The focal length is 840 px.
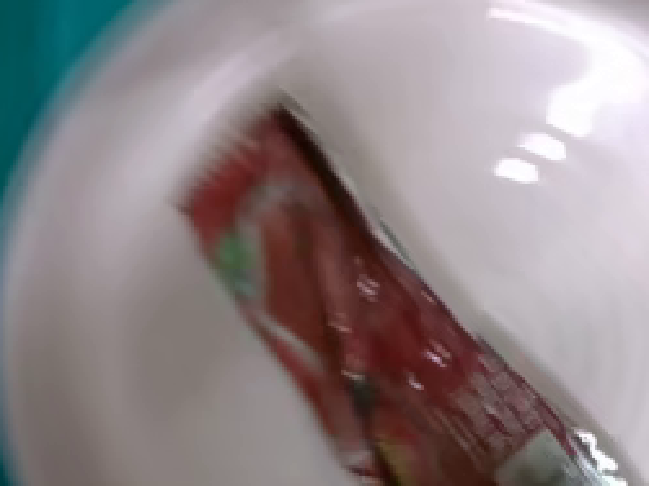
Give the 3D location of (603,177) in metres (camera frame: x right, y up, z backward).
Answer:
(0.063, 0.015, -0.184)

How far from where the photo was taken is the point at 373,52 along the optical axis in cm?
18.0

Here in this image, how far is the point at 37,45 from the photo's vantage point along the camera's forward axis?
0.198 m

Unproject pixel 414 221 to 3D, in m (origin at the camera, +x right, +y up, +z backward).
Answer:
(0.021, 0.005, -0.191)

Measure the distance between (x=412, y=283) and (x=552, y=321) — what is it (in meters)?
0.034

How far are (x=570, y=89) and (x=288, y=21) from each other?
0.060 metres

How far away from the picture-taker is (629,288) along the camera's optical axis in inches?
7.36

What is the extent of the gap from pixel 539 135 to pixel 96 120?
0.292 feet

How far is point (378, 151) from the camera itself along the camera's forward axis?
0.188 meters

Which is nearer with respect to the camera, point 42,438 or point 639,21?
point 639,21

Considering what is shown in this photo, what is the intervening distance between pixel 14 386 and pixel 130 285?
30 millimetres

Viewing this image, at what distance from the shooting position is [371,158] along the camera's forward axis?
188 millimetres

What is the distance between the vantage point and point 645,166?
18.1cm

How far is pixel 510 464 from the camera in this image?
0.604ft

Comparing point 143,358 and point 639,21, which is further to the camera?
point 143,358

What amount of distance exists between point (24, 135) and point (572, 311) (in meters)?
0.125

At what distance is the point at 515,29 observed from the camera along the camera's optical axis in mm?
176

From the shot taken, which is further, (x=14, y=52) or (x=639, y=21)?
(x=14, y=52)

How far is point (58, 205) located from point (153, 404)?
0.049m

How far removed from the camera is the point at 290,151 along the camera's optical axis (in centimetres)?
18.2

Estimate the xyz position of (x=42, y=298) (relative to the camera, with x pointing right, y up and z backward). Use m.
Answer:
(-0.055, -0.012, -0.187)
